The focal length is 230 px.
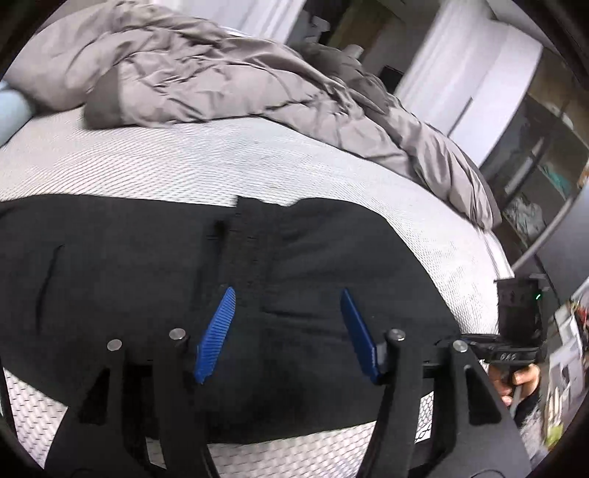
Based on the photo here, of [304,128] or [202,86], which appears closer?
[202,86]

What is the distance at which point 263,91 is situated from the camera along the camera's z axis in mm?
507

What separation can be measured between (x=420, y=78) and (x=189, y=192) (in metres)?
2.397

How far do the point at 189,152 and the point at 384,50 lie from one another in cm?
456.2

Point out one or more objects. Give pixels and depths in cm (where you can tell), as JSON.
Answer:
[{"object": "crumpled grey duvet", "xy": [221, 74], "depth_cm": 47.1}, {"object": "white honeycomb-mesh mattress", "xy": [184, 162]}]

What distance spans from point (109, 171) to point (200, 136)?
0.200 meters

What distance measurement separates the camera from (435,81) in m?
1.521

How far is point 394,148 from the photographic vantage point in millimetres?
653

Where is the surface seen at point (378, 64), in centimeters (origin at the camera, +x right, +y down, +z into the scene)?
(172.5, -312.5, 310.1)

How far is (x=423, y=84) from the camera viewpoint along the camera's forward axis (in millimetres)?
1565

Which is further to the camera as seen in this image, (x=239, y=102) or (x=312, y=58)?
(x=312, y=58)

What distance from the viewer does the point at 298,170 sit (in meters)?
0.430

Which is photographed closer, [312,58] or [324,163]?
[324,163]

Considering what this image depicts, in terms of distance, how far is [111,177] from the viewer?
23.5cm

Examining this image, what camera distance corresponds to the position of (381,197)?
1.612 ft

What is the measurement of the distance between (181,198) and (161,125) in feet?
0.729

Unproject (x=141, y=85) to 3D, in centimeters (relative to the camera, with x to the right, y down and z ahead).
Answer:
(-29.4, -30.0, 32.0)

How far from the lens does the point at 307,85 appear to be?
22.70 inches
